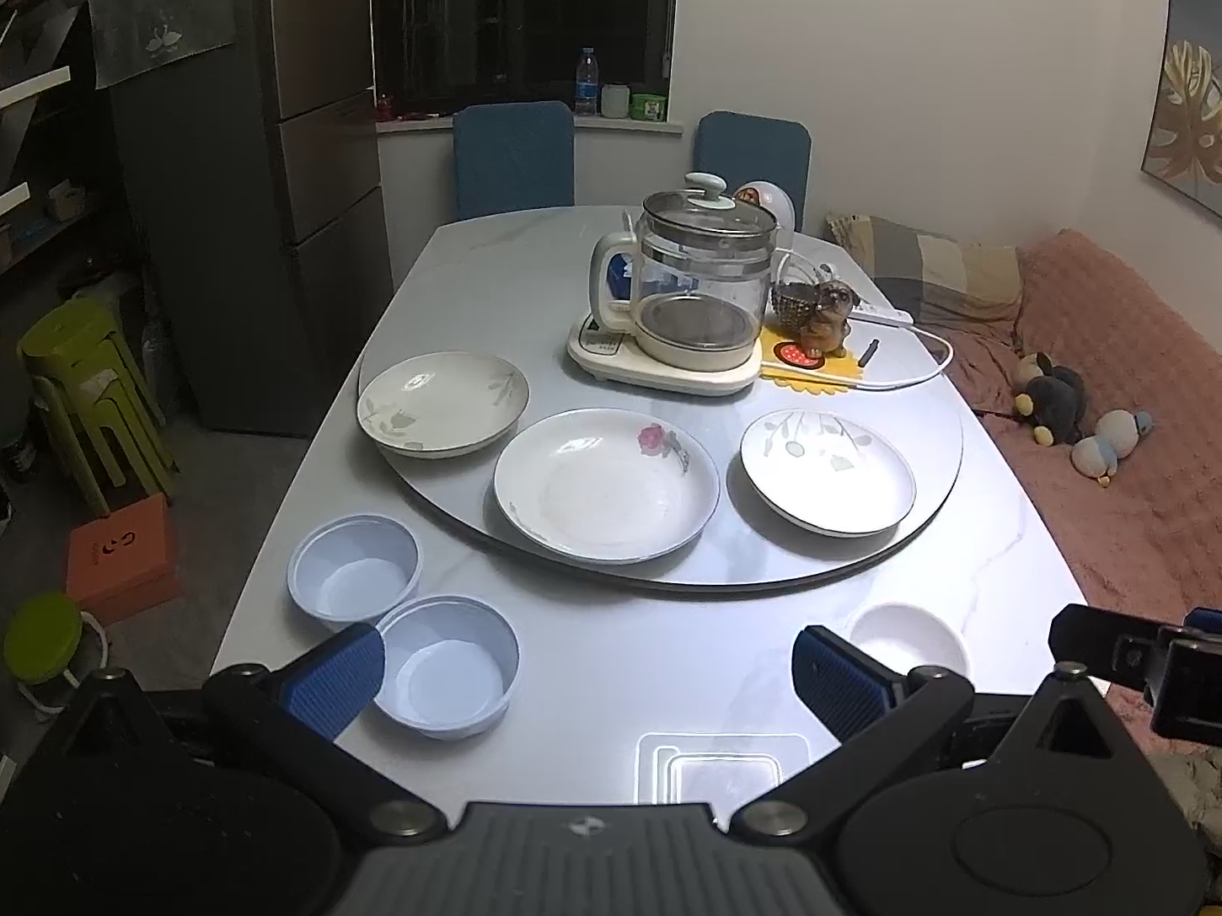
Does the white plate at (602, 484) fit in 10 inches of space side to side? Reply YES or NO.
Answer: YES.
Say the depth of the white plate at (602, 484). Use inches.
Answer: 23.2
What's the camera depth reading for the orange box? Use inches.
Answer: 52.8
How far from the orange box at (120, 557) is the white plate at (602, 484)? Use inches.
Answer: 58.5
